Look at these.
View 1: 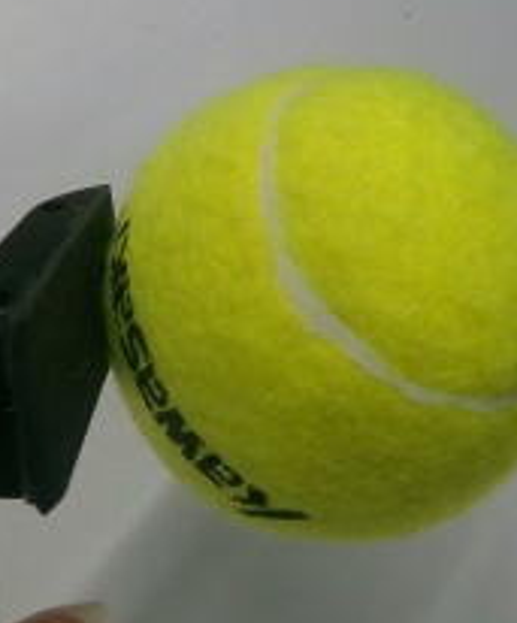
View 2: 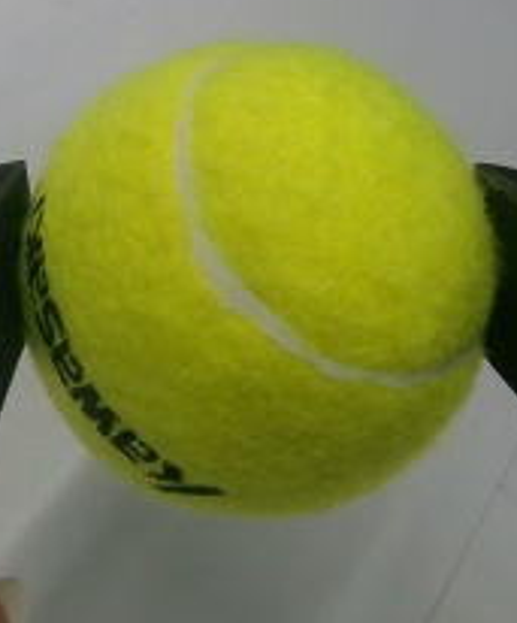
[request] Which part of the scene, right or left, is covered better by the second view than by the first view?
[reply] right
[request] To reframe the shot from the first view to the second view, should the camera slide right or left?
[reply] right
